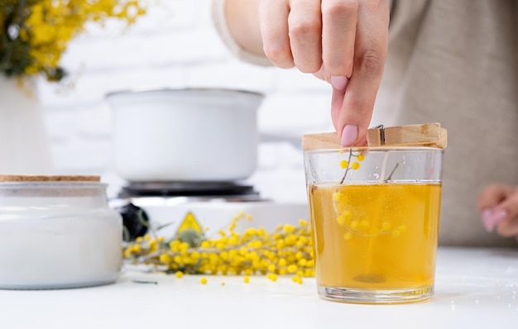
So how far away from us is the glass tumbler at <375, 222> in this picture in cm? Digits only.
Answer: 66.5
Find the distance between the white saucepan at <185, 135> and the camera. (in cm) Digits only.
Answer: 95.6
I'd like to know the width of the glass tumbler at <375, 222>. (in cm) Digits only.
Answer: 7.6
Estimate the real-world distance between the glass tumbler at <375, 222> and the white saucepan at <185, 135>. (in cm) Digits only.
Answer: 32.6
